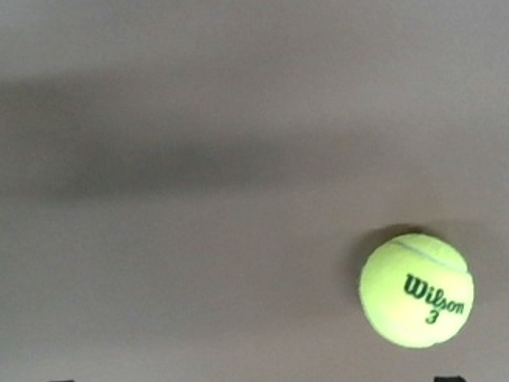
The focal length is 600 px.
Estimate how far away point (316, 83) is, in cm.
35.3
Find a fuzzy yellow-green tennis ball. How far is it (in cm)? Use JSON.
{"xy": [414, 284], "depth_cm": 35.3}
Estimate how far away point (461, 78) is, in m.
0.345
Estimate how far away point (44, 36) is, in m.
0.354
